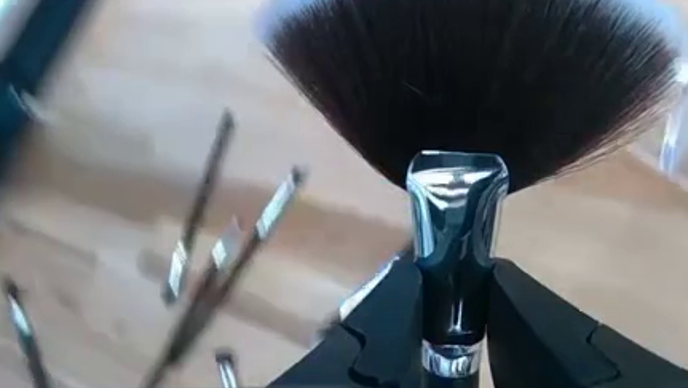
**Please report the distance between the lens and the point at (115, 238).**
The camera is 42 centimeters from the point at (115, 238).

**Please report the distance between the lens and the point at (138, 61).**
The camera is 49 centimeters from the point at (138, 61).

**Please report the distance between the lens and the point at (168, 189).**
The camera is 41 centimeters from the point at (168, 189).

